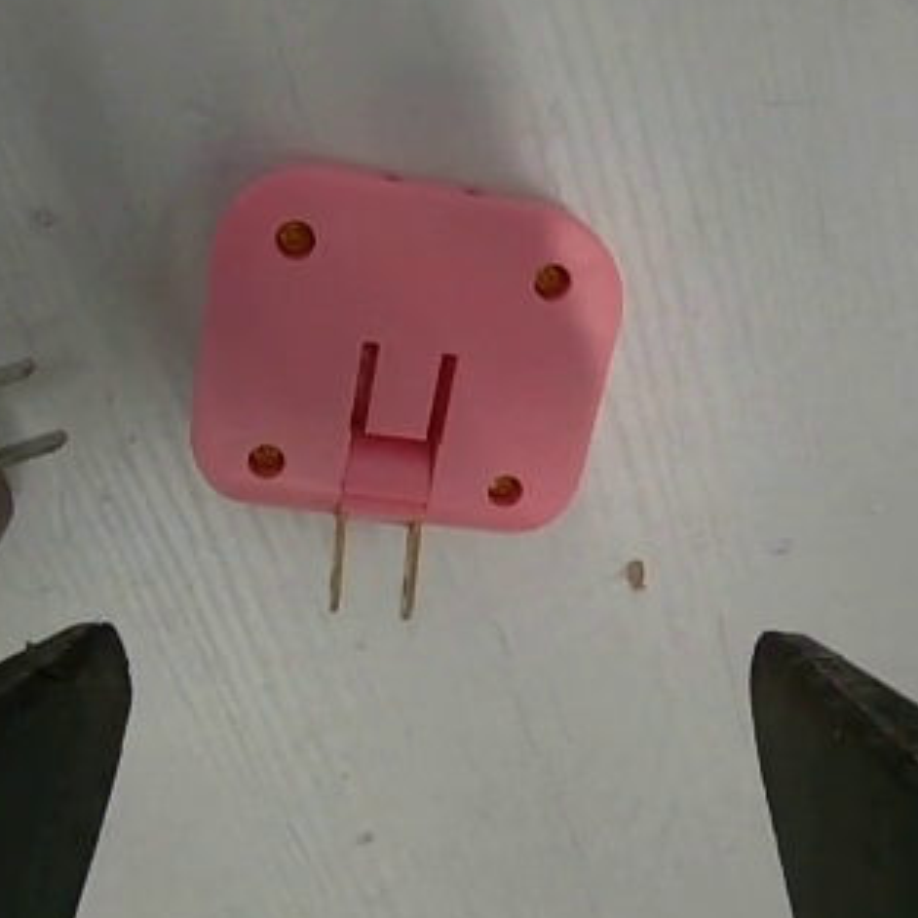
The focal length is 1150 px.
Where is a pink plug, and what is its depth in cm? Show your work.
Pixel: (410, 337)
Edge pixels: (199, 367), (592, 428)
Span in pixels = √((592 − 199)² + (428 − 367)²) = 398 px
Real span ≈ 6.4 cm
Distance = focal length × real span ÷ span in pixels = 1150 × 6.4 ÷ 398 = 18.5 cm
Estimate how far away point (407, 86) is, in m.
0.179
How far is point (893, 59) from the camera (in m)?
0.188
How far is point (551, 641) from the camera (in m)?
0.227
